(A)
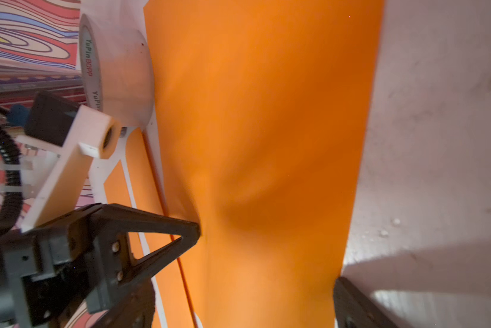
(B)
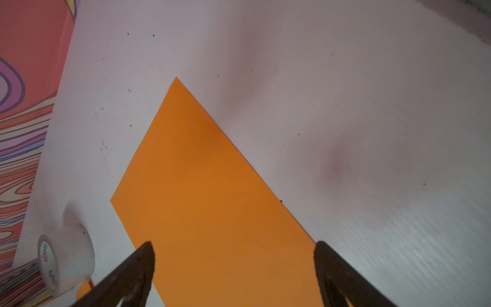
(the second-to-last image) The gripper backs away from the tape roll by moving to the right.
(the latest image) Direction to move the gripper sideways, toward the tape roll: left.
